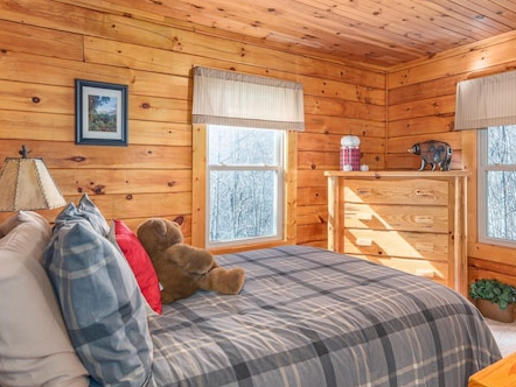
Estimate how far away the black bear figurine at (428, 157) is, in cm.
336.3
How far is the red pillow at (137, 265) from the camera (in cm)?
142.0
